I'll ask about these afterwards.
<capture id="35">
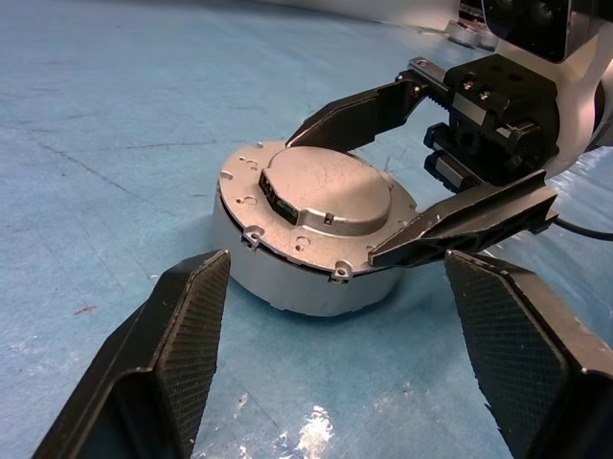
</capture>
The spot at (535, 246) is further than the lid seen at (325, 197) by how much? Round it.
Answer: 0.10 m
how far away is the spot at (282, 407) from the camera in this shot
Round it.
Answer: 0.13 m
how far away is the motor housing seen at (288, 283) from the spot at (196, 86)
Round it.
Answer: 0.24 m
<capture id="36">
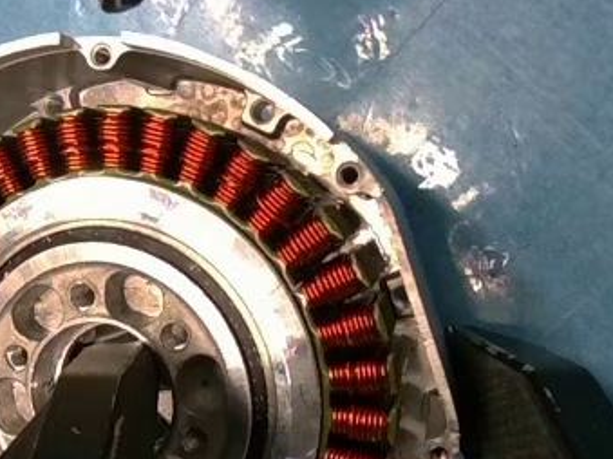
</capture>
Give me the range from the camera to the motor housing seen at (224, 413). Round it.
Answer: 0.10 m
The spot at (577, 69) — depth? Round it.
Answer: 0.10 m
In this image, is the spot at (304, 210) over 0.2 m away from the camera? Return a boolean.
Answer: False
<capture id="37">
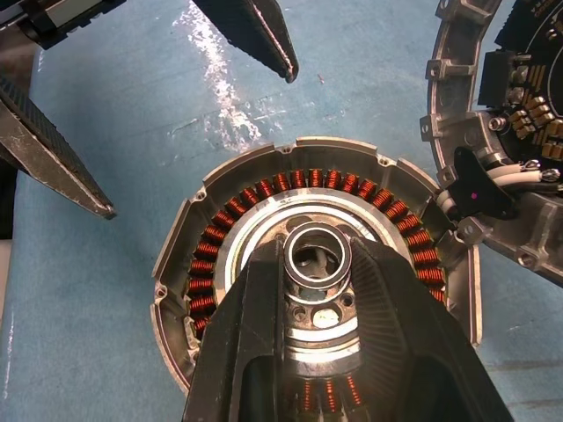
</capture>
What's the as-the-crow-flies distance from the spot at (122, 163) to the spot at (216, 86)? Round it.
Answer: 0.06 m
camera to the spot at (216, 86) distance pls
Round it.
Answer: 0.18 m
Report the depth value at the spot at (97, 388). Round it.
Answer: 0.12 m
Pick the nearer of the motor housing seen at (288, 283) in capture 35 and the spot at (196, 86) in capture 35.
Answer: The motor housing seen at (288, 283) in capture 35
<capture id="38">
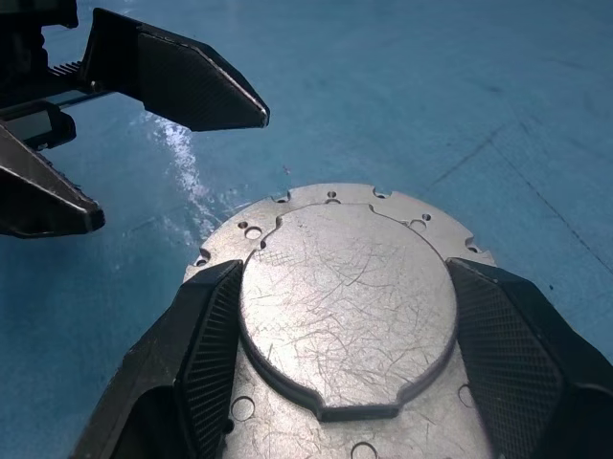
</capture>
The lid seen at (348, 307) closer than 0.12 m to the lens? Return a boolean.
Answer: True
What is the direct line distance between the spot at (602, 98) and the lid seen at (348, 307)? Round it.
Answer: 0.22 m
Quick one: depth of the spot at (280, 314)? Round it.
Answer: 0.09 m
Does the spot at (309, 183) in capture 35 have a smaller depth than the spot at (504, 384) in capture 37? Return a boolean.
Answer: False
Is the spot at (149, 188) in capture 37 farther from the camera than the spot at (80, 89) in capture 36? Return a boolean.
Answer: True
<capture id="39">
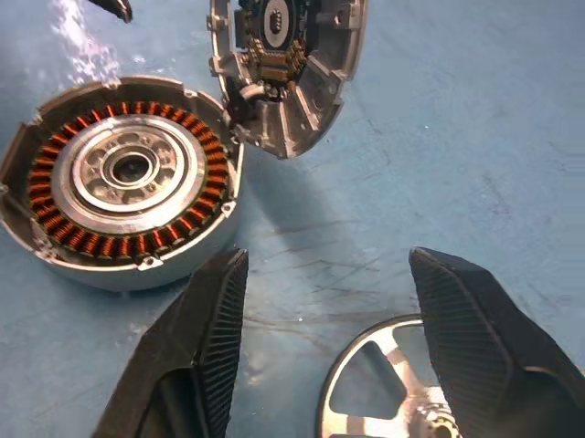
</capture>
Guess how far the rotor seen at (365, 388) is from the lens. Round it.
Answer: 0.14 m
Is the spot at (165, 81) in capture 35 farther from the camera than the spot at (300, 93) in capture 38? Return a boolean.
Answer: True
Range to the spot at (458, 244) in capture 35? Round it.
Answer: 0.15 m
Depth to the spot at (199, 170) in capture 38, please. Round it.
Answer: 0.19 m
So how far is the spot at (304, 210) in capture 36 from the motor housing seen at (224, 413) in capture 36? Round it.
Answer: 0.03 m
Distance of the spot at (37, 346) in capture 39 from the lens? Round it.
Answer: 0.14 m
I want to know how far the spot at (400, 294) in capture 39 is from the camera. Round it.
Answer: 0.17 m
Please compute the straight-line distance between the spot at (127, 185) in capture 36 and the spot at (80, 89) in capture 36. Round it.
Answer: 0.02 m
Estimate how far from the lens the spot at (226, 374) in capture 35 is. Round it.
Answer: 0.14 m
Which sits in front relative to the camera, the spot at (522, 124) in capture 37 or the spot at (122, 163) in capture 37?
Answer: The spot at (522, 124) in capture 37
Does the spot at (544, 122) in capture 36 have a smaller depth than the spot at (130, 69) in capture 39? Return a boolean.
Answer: True
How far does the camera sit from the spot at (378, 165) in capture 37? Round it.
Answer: 0.12 m
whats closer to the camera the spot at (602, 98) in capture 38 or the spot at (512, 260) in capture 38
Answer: The spot at (512, 260) in capture 38
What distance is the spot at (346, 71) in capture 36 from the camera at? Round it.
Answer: 0.11 m
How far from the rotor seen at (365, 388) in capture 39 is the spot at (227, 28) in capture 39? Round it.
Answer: 0.16 m
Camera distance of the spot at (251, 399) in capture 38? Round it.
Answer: 0.08 m
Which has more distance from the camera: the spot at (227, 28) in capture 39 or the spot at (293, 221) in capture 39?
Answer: The spot at (293, 221) in capture 39
